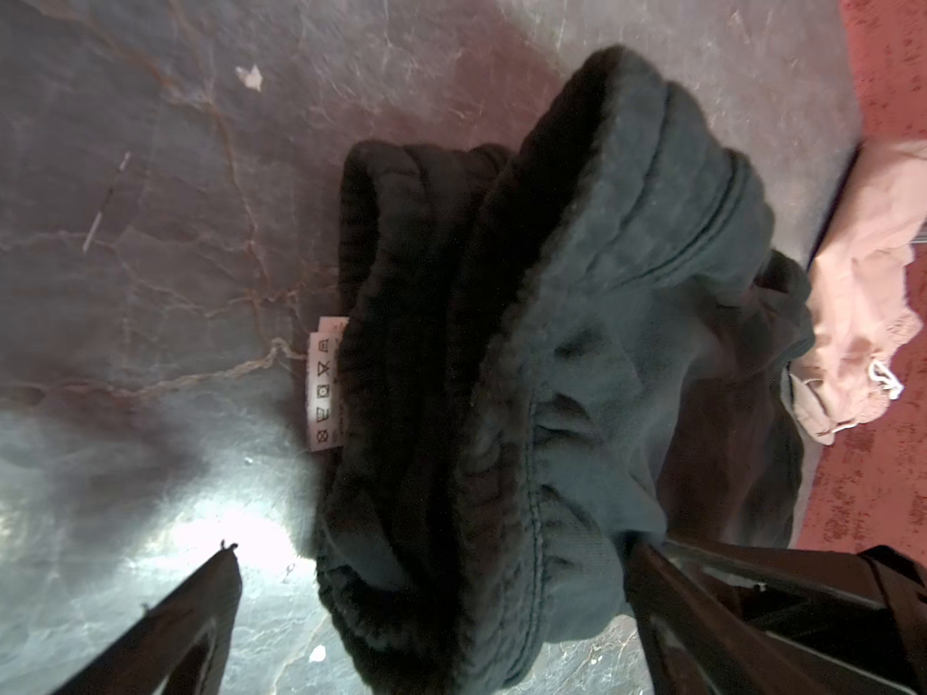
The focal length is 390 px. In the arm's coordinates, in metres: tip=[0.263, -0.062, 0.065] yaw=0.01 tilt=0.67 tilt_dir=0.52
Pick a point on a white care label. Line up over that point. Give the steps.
White care label: pixel (324, 386)
Spot straight below the gripper: (370, 508)
Gap right in the image ≈ -0.004 m
Gap up in the image ≈ 0.031 m
Image right, in the arm's axes = (cos(yaw), sin(yaw)) = (cos(0.01), sin(0.01)) = (1.000, 0.010)
Image up, in the arm's axes = (-sin(yaw), cos(yaw)) = (-0.010, 1.000)
Move = gap right · image right + gap up · image up = -0.004 · (1.000, 0.010) + 0.031 · (-0.010, 1.000) = (-0.004, 0.031) m
New position = tip + move = (0.263, -0.062) + (-0.004, 0.031) = (0.259, -0.031) m
Distance to move = √((-0.004)² + 0.031²) = 0.031 m
Lined up before the move (within 0.02 m)? 0.031 ≥ 0.02, so no
